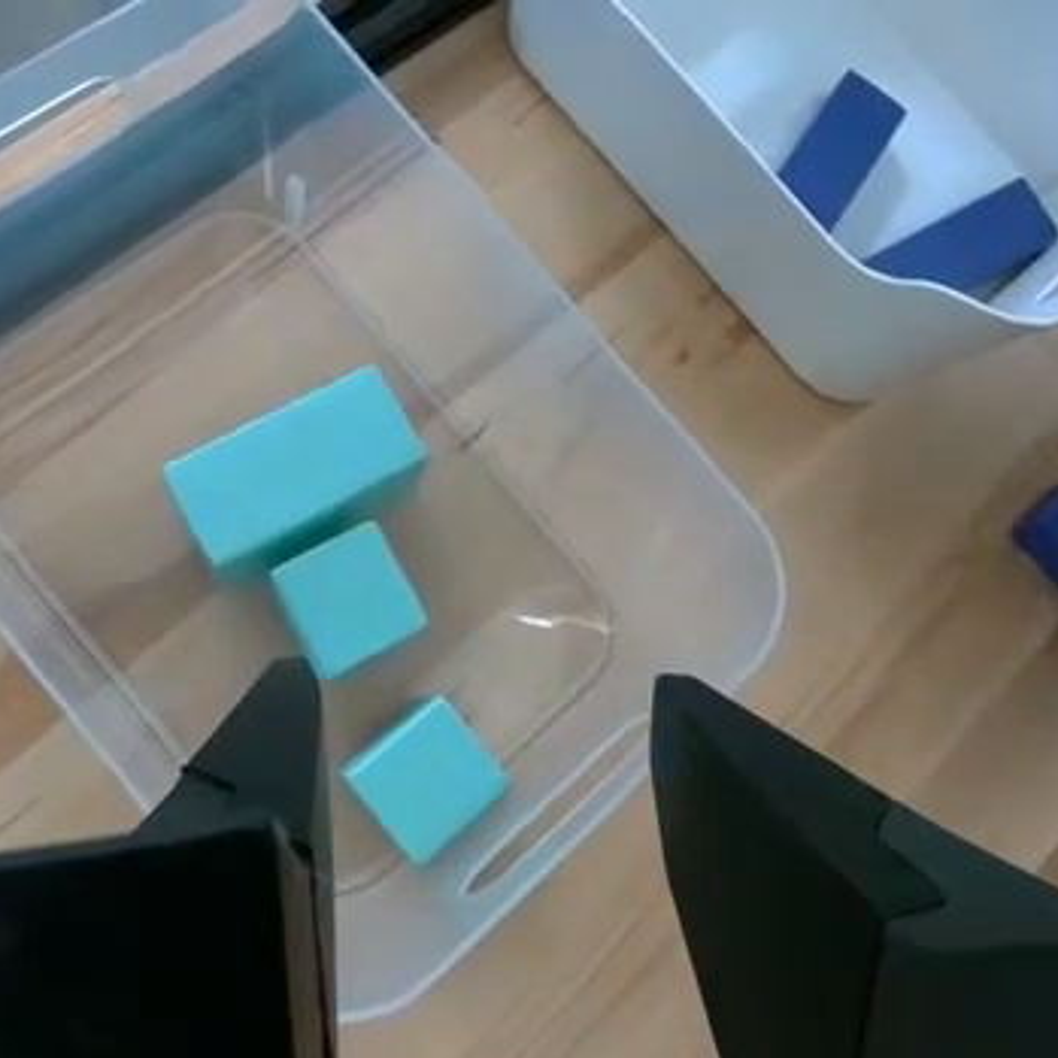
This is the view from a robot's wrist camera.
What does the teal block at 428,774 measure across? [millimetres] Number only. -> 31
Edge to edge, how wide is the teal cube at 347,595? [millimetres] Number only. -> 29
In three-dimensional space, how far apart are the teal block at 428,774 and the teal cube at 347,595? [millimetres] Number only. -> 47
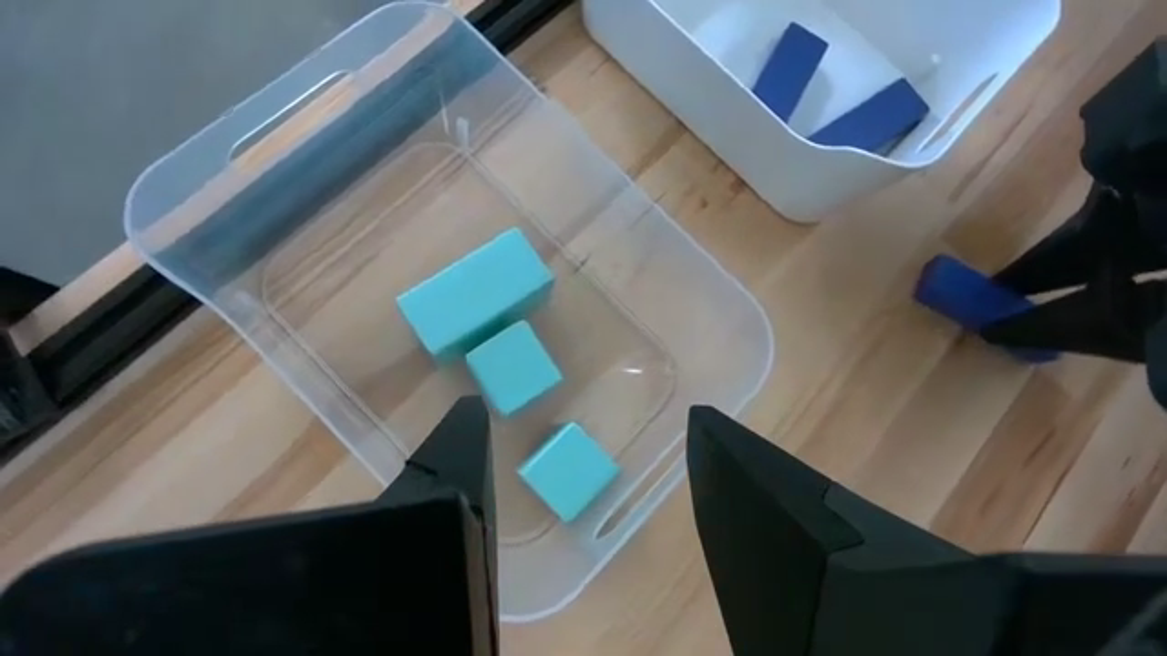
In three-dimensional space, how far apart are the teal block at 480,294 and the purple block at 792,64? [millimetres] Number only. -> 209
